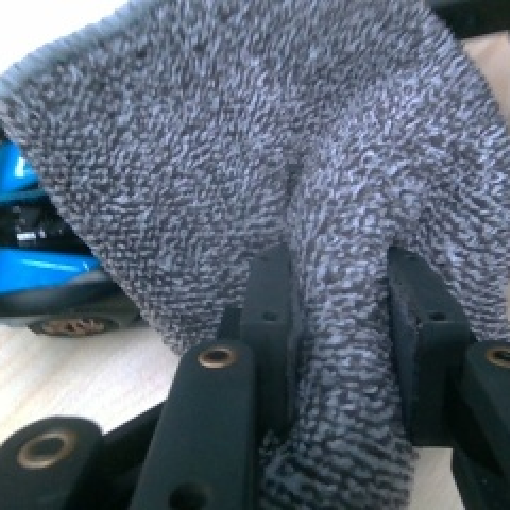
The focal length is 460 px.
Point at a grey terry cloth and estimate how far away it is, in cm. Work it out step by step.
Location: (232, 126)
Edges: (153, 324), (489, 92)
Span in the image = sqrt((489 - 153)**2 + (324 - 92)**2) = 408 px
True span ~ 8.6 cm
Distance from the camera = focal length * true span / span in the image = 460 * 8.6 / 408 = 9.7 cm
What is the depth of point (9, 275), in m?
0.122
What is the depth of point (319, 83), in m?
0.104
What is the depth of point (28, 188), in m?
0.132
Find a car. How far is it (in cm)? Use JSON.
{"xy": [20, 275], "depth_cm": 12.2}
